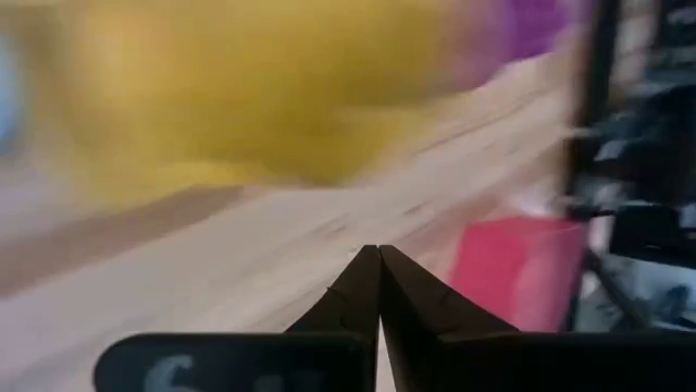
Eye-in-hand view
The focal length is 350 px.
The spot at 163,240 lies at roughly 221 millimetres from the camera.
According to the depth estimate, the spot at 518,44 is 202 millimetres from the camera.
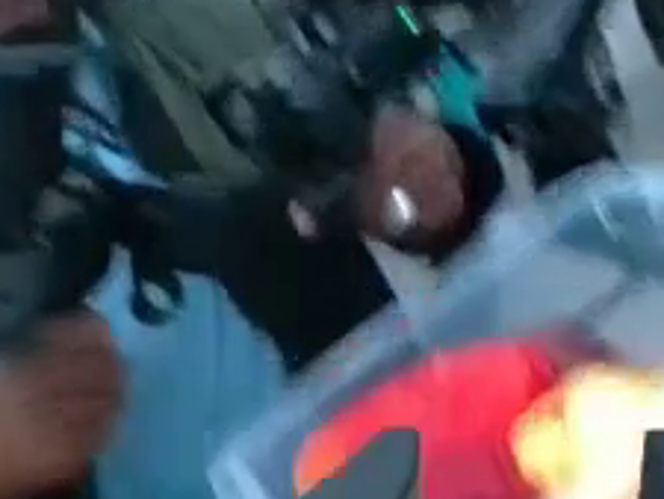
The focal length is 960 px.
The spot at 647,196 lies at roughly 451 millimetres from the camera.
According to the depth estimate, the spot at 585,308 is 501 millimetres from the camera.
